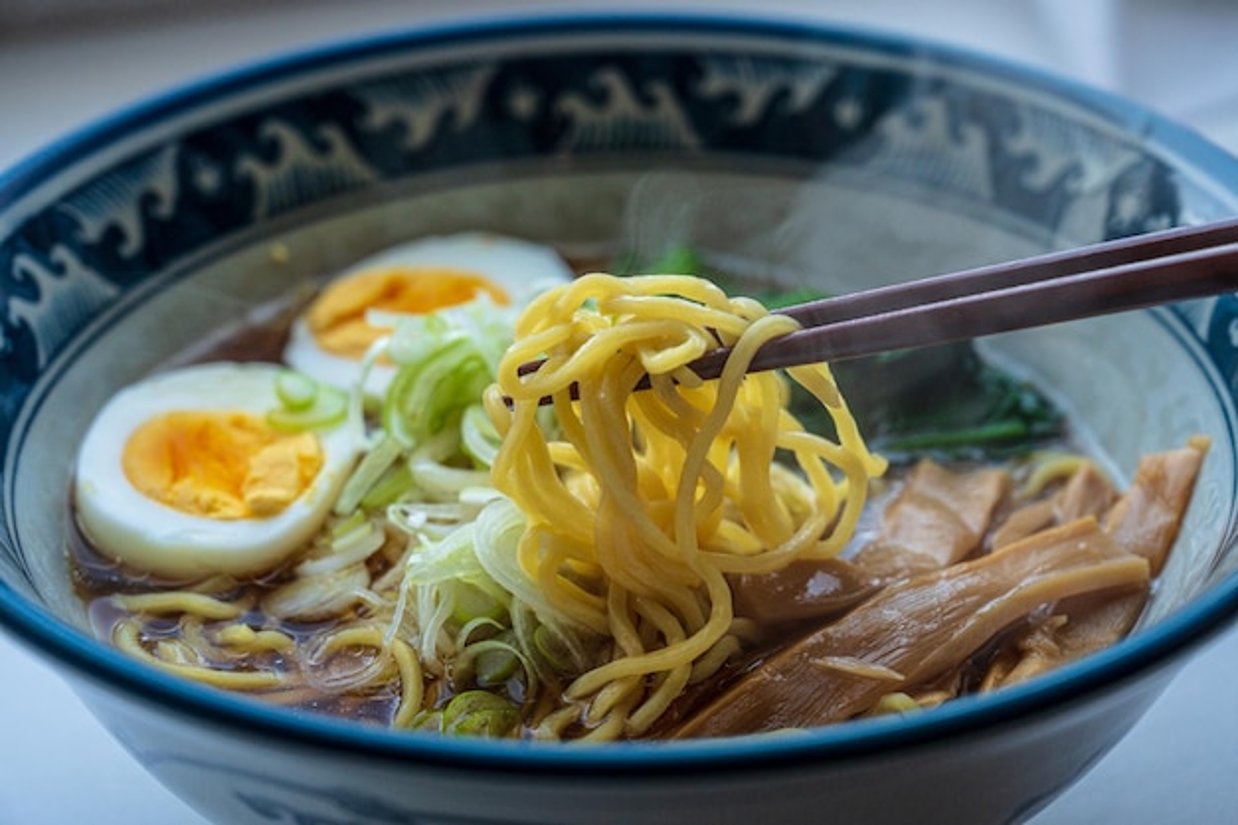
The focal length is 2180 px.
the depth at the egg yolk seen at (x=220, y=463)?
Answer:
Its depth is about 38.5 cm.
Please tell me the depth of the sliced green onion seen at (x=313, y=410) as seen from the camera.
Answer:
Maybe 39.5 cm.
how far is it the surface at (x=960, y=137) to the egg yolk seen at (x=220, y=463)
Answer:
roughly 15.9 cm
